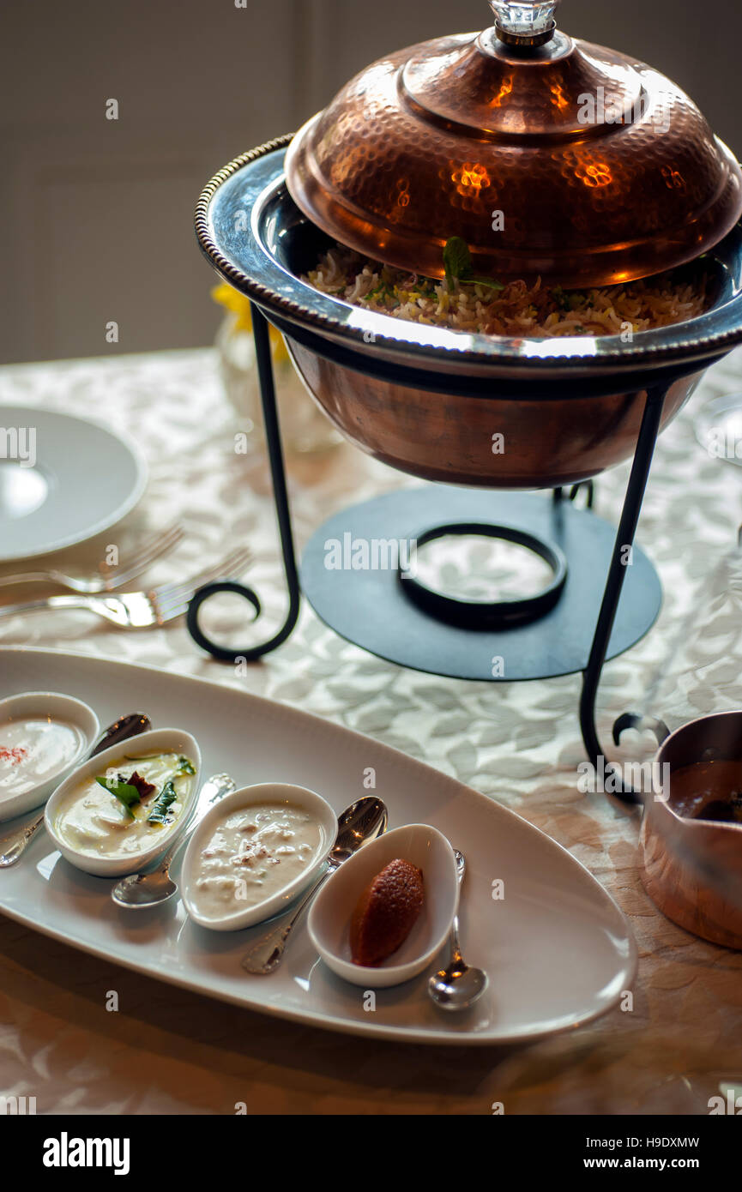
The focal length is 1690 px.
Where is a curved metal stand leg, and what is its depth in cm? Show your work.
Position in the image: (616, 582)
Opposite edges: (612, 793), (652, 388)
Size in pixels = sqrt((652 - 612)^2 + (793 - 388)^2) = 407 px
True size: about 22.3 cm
Depth = focal length * true size / size in pixels = 1690 * 22.3 / 407 = 92.6 cm
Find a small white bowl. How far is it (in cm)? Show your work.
Position in the image: (99, 767)
Opposite edges: (73, 864), (183, 732)
Size in pixels = sqrt((183 - 73)^2 + (864 - 732)^2) = 172 px
True size: about 9.1 cm
Depth = focal length * true size / size in pixels = 1690 * 9.1 / 172 = 89.4 cm
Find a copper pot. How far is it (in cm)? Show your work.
Position in the image: (476, 424)
Opposite edges: (315, 400), (666, 424)
Size in pixels = sqrt((666 - 315)^2 + (424 - 400)^2) = 352 px
True size: about 18.9 cm
Depth = focal length * true size / size in pixels = 1690 * 18.9 / 352 = 90.7 cm
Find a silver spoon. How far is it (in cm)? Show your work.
Position in the image: (345, 845)
Opposite edges: (252, 972), (378, 800)
Size in pixels = sqrt((378 - 252)^2 + (972 - 800)^2) = 213 px
True size: about 11.1 cm
Depth = focal length * true size / size in pixels = 1690 * 11.1 / 213 = 88.1 cm
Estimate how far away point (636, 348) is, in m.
0.827
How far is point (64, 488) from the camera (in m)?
1.146
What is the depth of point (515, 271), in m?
0.874
